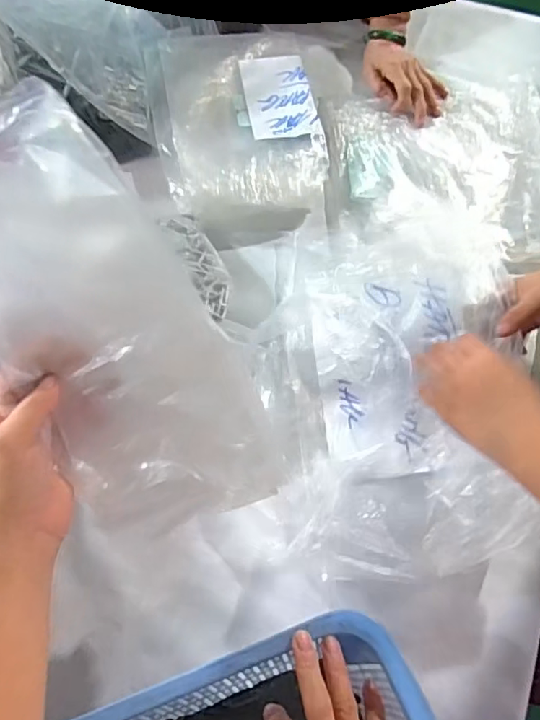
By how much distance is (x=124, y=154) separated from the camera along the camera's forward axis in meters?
0.713

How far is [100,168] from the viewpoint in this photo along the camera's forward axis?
0.314m

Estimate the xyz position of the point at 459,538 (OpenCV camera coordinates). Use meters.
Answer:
(0.156, 0.148, 0.449)

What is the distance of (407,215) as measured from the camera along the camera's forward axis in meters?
0.649

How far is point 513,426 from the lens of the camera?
39.9 centimetres

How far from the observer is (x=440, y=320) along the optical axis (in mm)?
540

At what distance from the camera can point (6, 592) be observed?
0.295m

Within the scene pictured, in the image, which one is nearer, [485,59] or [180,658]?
[180,658]

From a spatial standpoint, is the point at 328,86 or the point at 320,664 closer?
the point at 320,664

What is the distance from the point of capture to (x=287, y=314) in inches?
23.36

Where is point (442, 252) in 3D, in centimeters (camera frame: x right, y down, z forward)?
(17.8, -11.1, 56.0)

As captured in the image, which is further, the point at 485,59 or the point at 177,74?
the point at 485,59

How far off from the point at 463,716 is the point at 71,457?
39.0 centimetres

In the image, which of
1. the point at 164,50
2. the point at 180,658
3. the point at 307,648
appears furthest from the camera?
the point at 164,50

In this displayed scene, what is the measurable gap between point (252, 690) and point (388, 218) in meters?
0.510

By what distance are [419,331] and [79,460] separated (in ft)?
1.129

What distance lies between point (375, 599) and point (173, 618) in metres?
0.184

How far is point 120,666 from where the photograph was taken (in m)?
0.479

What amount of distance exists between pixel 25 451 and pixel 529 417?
33.9 cm

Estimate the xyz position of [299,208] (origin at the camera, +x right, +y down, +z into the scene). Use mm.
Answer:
(36, -182, 653)

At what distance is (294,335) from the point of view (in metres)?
0.583

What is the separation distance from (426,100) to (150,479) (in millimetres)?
650

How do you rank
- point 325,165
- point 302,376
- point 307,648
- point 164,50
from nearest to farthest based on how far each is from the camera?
point 307,648, point 302,376, point 325,165, point 164,50
